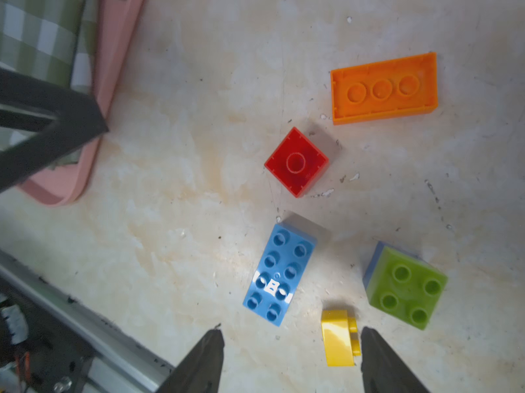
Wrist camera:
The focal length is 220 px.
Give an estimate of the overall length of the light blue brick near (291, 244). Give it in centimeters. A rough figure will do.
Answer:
The longest side of the light blue brick near (291, 244) is approximately 7 centimeters.
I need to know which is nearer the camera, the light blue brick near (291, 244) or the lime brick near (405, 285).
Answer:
Of the two, the light blue brick near (291, 244) and the lime brick near (405, 285), the one nearest the camera is the lime brick.
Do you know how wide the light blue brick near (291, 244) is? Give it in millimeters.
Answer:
The real width of the light blue brick near (291, 244) is roughly 31 millimeters.
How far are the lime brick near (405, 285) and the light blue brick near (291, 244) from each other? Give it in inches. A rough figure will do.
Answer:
The real-world distance between the lime brick near (405, 285) and the light blue brick near (291, 244) is approximately 3 inches.
